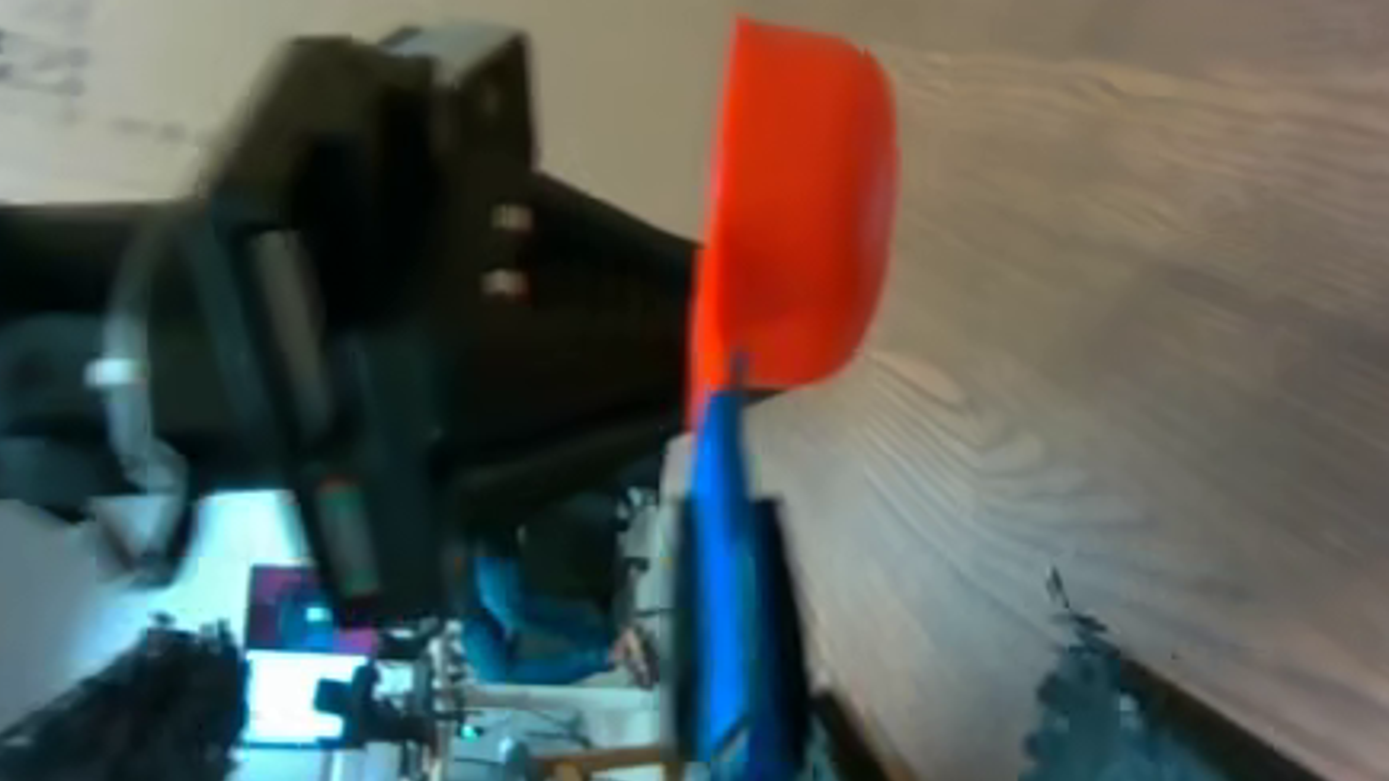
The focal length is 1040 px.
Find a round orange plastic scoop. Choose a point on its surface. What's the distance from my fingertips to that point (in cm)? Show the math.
Where the fingertips would meet: at (648, 691), depth ≈ 9.5 cm
Round orange plastic scoop: at (792, 267), depth ≈ 15.0 cm
Forward = object depth − fingertip depth = 15.0 − 9.5 = 5.5 cm
Right of the fingertips ≈ 2.1 cm
Down from the fingertips ≈ -4.1 cm
Total distance = √(forward² + right² + down²) = √(5.5² + 2.1² + (-4.1)²) = 7.2 cm
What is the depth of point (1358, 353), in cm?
30.3
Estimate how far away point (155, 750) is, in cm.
7.7
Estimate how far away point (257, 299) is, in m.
0.153
